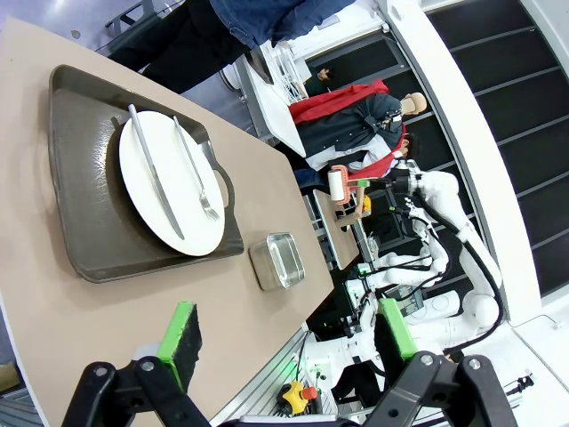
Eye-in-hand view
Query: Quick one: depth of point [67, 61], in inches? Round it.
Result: 14 in
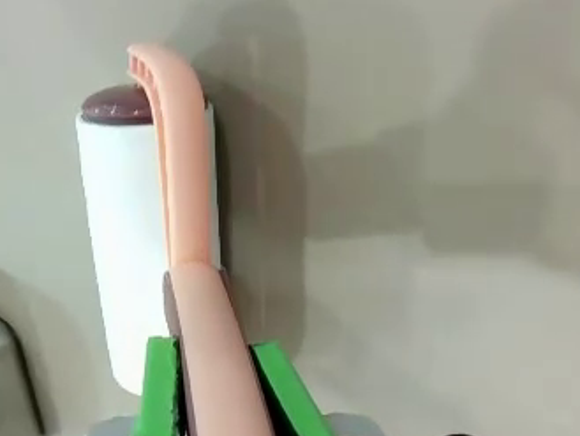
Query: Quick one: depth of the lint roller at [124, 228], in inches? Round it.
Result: 8 in
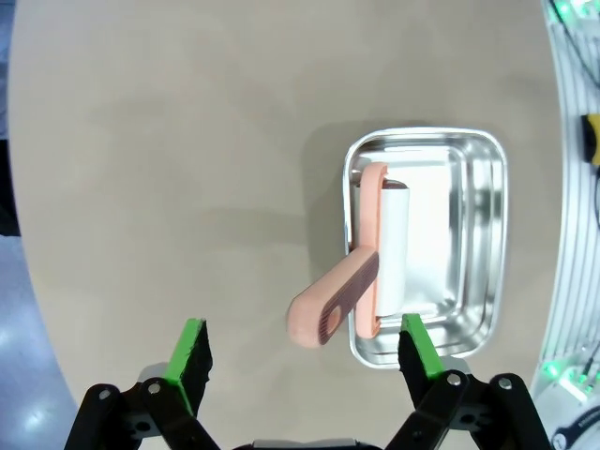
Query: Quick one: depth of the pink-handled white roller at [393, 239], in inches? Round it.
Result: 10 in
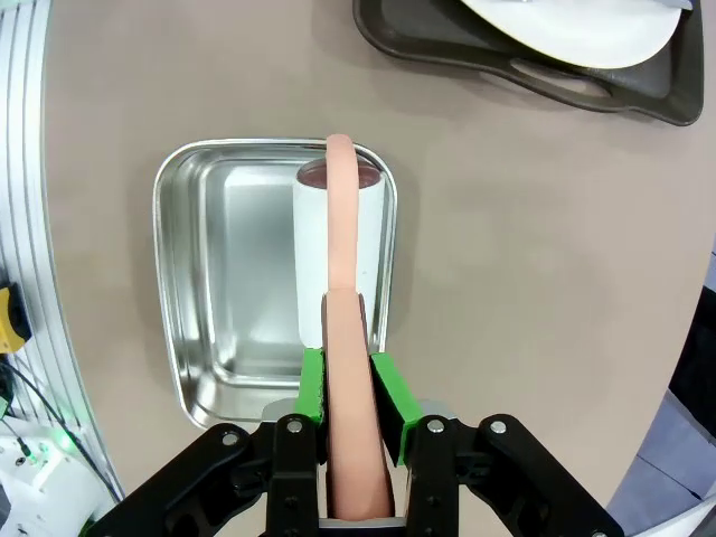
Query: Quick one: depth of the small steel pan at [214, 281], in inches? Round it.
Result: 10 in
